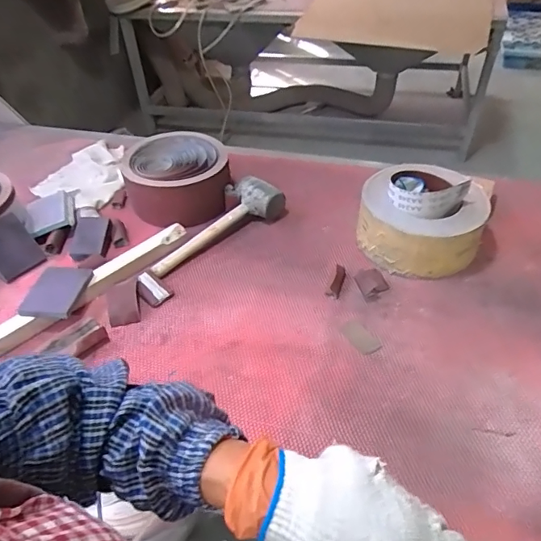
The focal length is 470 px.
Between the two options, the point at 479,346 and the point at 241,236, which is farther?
the point at 241,236

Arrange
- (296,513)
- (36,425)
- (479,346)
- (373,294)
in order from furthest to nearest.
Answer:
(373,294) → (479,346) → (36,425) → (296,513)

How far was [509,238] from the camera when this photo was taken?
1029mm

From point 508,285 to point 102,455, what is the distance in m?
0.840

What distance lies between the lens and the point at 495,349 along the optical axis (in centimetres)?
81.1

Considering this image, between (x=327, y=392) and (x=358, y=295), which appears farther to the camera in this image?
(x=358, y=295)

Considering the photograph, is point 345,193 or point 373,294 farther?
point 345,193

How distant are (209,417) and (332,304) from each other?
577mm

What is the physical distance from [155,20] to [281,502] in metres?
2.684

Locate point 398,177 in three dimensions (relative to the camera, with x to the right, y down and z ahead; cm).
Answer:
(27.2, -19.8, 99.2)

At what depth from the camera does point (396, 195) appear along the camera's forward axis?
3.056ft

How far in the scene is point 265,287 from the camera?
94.9cm

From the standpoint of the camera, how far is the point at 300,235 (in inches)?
42.93

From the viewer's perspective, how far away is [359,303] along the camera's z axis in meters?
0.909

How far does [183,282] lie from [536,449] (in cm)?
67.7

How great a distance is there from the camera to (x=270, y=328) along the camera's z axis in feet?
2.898

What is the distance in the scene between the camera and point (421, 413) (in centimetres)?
74.1

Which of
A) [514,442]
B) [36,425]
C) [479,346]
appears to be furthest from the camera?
[479,346]

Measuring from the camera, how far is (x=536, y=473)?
2.171 ft

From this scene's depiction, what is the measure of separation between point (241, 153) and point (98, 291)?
1.900 feet

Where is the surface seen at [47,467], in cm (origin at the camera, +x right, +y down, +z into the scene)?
(-15.5, 13.7, 32.5)

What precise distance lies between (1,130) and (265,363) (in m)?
1.195

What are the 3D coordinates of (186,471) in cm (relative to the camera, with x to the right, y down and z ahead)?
(-5.8, 13.9, 32.2)
